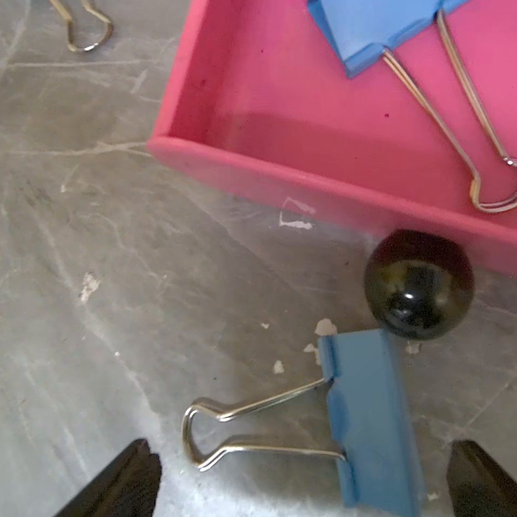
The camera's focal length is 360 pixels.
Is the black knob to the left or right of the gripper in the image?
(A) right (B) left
A
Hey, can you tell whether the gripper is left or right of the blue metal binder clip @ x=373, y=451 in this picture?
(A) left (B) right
A
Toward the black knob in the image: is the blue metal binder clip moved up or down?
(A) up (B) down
A
